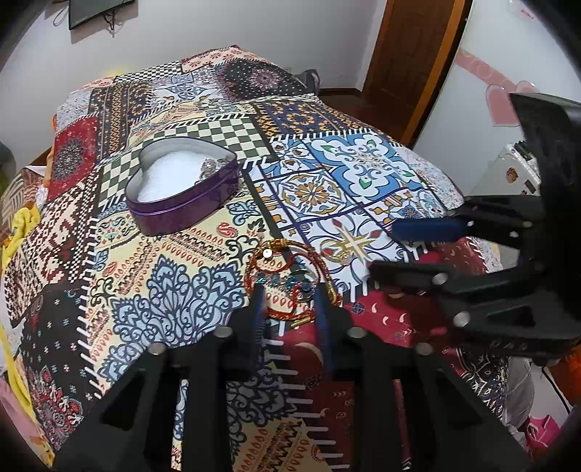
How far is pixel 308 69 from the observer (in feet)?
4.771

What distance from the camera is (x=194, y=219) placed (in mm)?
164

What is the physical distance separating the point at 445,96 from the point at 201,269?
1.260 m

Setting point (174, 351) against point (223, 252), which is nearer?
point (174, 351)

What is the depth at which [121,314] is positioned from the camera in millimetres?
119

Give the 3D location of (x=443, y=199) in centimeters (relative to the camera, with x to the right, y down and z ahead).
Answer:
(20.2, -4.5, 24.4)

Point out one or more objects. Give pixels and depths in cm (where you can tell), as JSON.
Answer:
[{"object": "wooden door", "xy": [410, 55]}, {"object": "bedspread", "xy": [345, 174], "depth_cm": 23.4}, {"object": "purple heart-shaped tin", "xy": [183, 188]}]

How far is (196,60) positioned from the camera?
1.762ft

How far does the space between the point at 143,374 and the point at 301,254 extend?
0.126 metres

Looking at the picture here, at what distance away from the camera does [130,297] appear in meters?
0.128

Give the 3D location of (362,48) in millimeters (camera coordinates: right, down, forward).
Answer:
(656, -1698, 1433)

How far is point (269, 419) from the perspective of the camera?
92mm

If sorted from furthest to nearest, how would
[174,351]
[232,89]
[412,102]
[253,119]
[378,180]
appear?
[412,102] → [232,89] → [253,119] → [378,180] → [174,351]

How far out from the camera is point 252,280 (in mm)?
144

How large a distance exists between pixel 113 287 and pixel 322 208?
0.189 meters

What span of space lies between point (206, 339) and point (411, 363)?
0.076 meters

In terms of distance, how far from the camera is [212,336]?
0.073 meters

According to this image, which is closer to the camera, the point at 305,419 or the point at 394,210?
the point at 305,419
